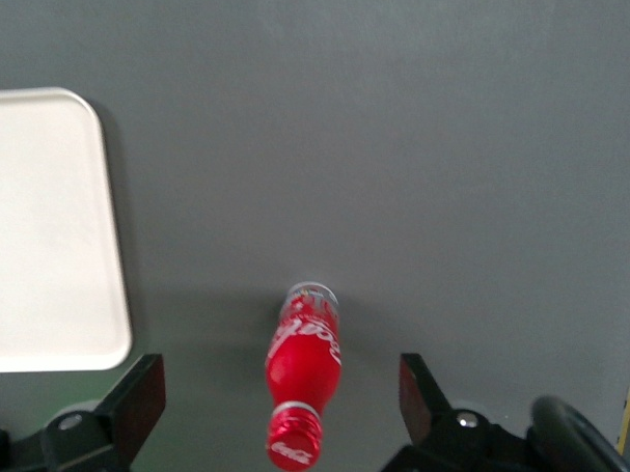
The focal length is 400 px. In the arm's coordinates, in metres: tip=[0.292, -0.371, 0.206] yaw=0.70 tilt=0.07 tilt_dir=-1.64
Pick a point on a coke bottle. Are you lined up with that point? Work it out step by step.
Coke bottle: at (303, 379)
Spot straight below the gripper: (303, 240)
Error right in the picture ≈ 0.006 m
Error up in the picture ≈ -0.051 m
Picture right, in the arm's axes = (cos(yaw), sin(yaw)) = (cos(0.70), sin(0.70)) = (0.765, 0.644)
Picture up, in the arm's axes = (-sin(yaw), cos(yaw)) = (-0.644, 0.765)
Move = error right · picture right + error up · picture up = 0.006 · (0.765, 0.644) + (-0.051) · (-0.644, 0.765) = (0.037, -0.035) m
New position = tip + move = (0.292, -0.371) + (0.037, -0.035) = (0.329, -0.406) m
Distance to move = √(0.037² + (-0.035)²) = 0.051 m
Lined up (within 0.02 m)? 0.051 ≥ 0.02, so no
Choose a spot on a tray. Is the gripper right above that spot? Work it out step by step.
Tray: at (37, 227)
Spot straight below the gripper: (303, 240)
Error right in the picture ≈ -0.249 m
Error up in the picture ≈ 0.016 m
Picture right, in the arm's axes = (cos(yaw), sin(yaw)) = (cos(0.70), sin(0.70)) = (0.765, 0.644)
Picture up, in the arm's axes = (-sin(yaw), cos(yaw)) = (-0.644, 0.765)
Move = error right · picture right + error up · picture up = -0.249 · (0.765, 0.644) + 0.016 · (-0.644, 0.765) = (-0.201, -0.148) m
New position = tip + move = (0.292, -0.371) + (-0.201, -0.148) = (0.091, -0.519) m
Distance to move = √((-0.201)² + (-0.148)²) = 0.250 m
Lined up (within 0.02 m)? 0.250 ≥ 0.02, so no
